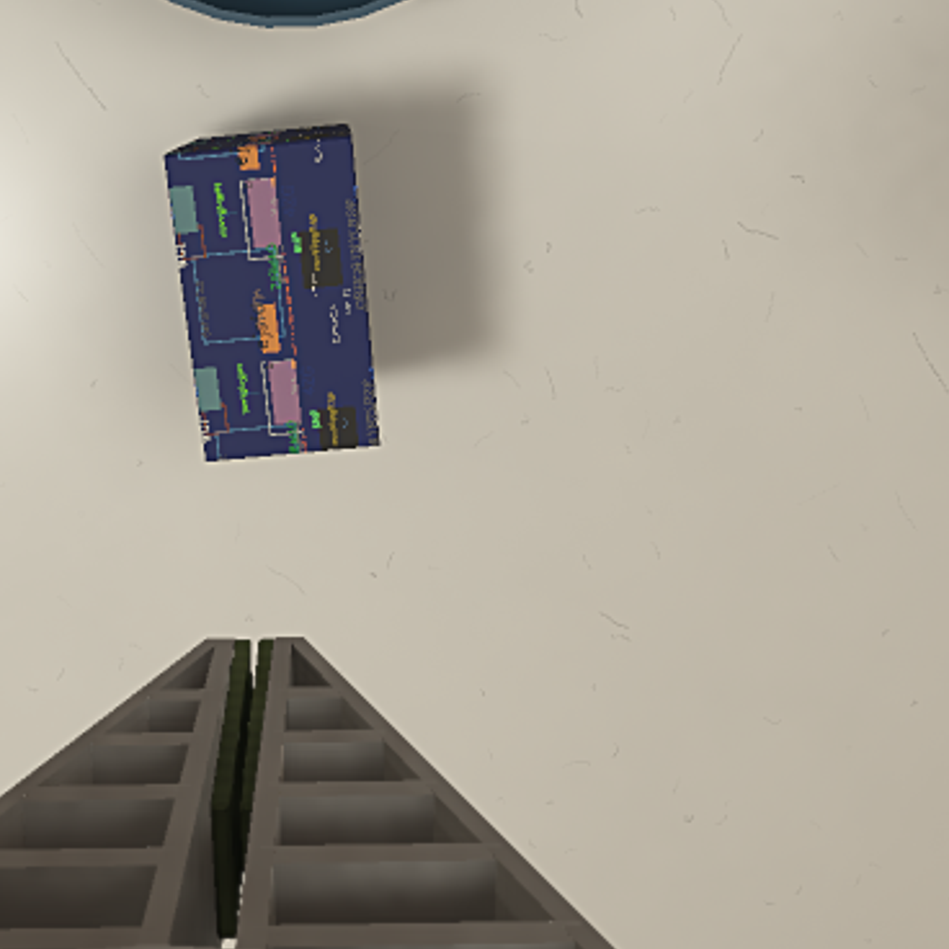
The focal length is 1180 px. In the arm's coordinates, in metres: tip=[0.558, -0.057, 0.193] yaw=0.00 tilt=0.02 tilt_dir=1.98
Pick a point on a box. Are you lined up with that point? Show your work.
Box: pixel (274, 292)
Going straight down, the gripper lands at: (300, 338)
Offset right in the picture ~ -0.007 m
Offset up in the picture ~ 0.014 m
Picture right, in the arm's axes = (cos(yaw), sin(yaw)) = (cos(0.00), sin(0.00)) = (1.000, 0.000)
Picture up, in the arm's axes = (-sin(yaw), cos(yaw)) = (0.000, 1.000)
Move = offset right * picture right + offset up * picture up = -0.007 * (1.000, 0.000) + 0.014 * (0.000, 1.000) = (-0.007, 0.014) m
Target = tip + move = (0.558, -0.057) + (-0.007, 0.014) = (0.551, -0.043) m
Length of the move = sqrt((-0.007)**2 + 0.014**2) = 0.016 m
Lined up (within 0.02 m)? 0.016 < 0.02, so yes
